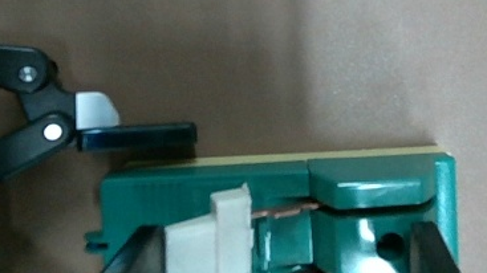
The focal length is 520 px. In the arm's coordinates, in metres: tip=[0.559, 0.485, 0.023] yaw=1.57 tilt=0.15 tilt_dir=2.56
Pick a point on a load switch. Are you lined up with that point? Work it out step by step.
Load switch: pixel (377, 202)
Where the gripper would land: (286, 248)
Offset right in the image ≈ 0.027 m
Offset up in the image ≈ 0.017 m
Image right, in the arm's axes = (cos(yaw), sin(yaw)) = (cos(1.57), sin(1.57)) = (0.001, 1.000)
Image up, in the arm's axes = (-sin(yaw), cos(yaw)) = (-1.000, 0.001)
Move = offset right * image right + offset up * image up = 0.027 * (0.001, 1.000) + 0.017 * (-1.000, 0.001) = (-0.017, 0.027) m
Target = tip + move = (0.559, 0.485) + (-0.017, 0.027) = (0.542, 0.512) m
Distance to move = sqrt((-0.017)^2 + 0.027^2) = 0.032 m
Lined up (within 0.02 m)? 0.032 >= 0.02, so no
